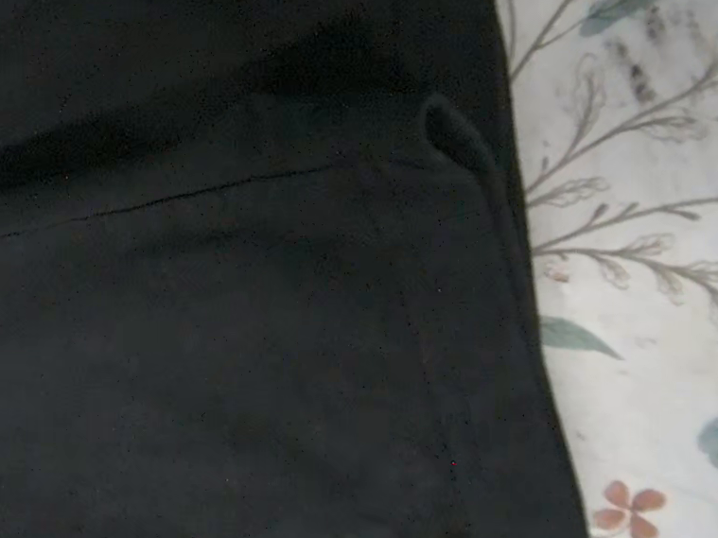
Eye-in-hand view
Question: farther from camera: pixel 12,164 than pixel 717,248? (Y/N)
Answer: N.

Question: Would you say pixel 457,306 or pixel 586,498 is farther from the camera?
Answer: Pixel 586,498.

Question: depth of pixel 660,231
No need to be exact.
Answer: Looks like 0.19 m.

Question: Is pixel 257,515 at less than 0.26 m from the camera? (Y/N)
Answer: Y.

